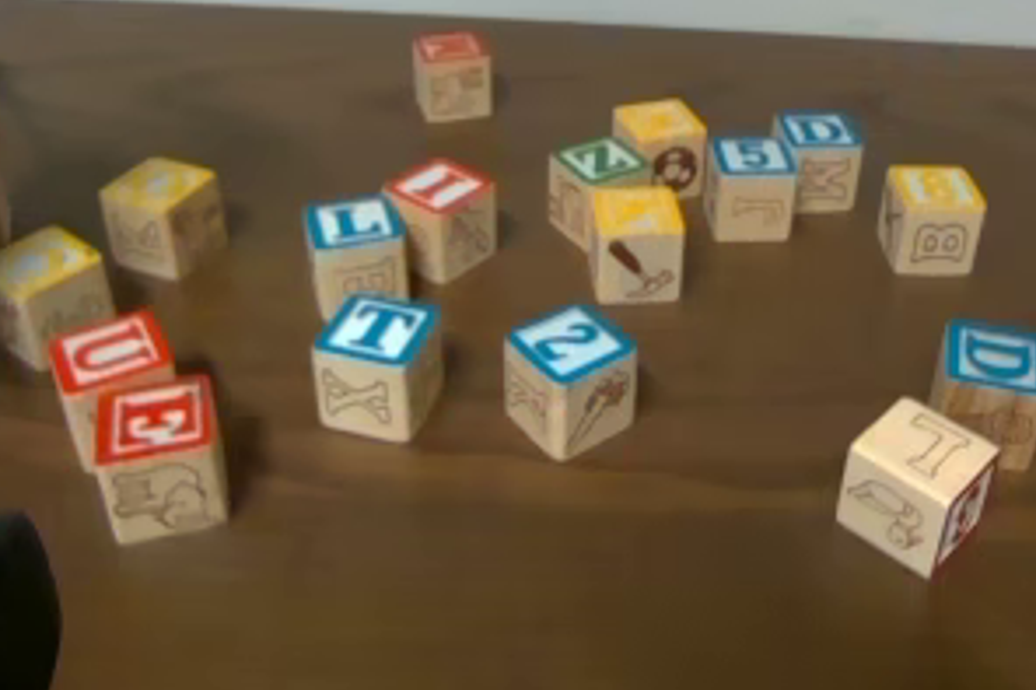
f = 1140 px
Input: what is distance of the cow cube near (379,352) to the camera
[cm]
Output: About 33.0 centimeters.
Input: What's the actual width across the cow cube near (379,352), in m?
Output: My estimate is 0.039 meters.
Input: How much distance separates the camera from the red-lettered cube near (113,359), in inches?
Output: The red-lettered cube near (113,359) sits about 12.8 inches away.
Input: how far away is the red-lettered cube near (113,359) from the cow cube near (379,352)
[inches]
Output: About 3.0 inches, straight-line.
